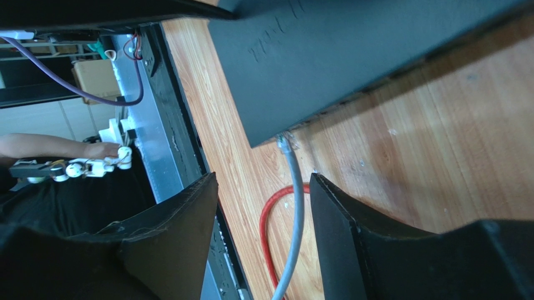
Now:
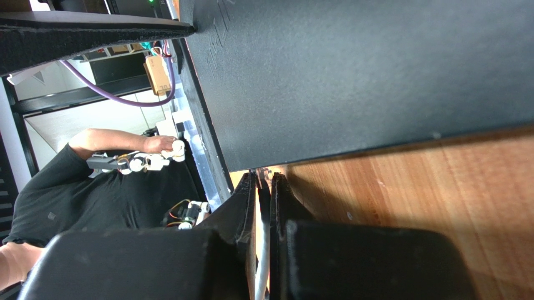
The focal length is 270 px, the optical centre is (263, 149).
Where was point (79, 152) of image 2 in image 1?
[0, 160]
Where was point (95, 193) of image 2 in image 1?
[22, 206]
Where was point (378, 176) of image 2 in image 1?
[387, 122]
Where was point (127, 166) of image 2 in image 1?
[63, 172]
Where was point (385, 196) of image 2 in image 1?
[391, 134]
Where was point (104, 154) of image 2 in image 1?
[33, 161]
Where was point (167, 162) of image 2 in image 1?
[110, 169]
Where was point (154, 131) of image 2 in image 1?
[96, 138]
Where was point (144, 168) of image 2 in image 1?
[84, 174]
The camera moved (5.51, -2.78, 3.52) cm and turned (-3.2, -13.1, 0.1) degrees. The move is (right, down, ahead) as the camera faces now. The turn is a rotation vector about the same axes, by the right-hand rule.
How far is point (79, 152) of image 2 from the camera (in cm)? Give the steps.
Same point in image 1: (0, 160)
Lens distortion: small
Without the rotation = (0, 160) rotated by (3.2, 13.1, -0.1) degrees = (100, 145)
Disparity in x = 100 − 79 = 21 px
Pixels from centre = 100 − 263 = -163 px
Depth = (focal length × move right − pixels from centre × move ahead) ÷ disparity = (270 × 5.51 − (-163) × 3.52) ÷ 21 = (1487.7 − (-573.76)) ÷ 21 = 2061.46 ÷ 21 = 98.2 cm
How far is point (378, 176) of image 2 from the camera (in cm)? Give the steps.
Same point in image 1: (387, 122)
Lens distortion: small
Without the rotation = (387, 122) rotated by (3.2, 13.1, -0.1) degrees = (474, 101)
Disparity in x = 474 − 378 = 96 px
Pixels from centre = 474 − 263 = 211 px
Depth = (focal length × move right − pixels from centre × move ahead) ÷ disparity = (270 × 5.51 − 211 × 3.52) ÷ 96 = (1487.7 − 742.72) ÷ 96 = 744.98 ÷ 96 = 7.8 cm
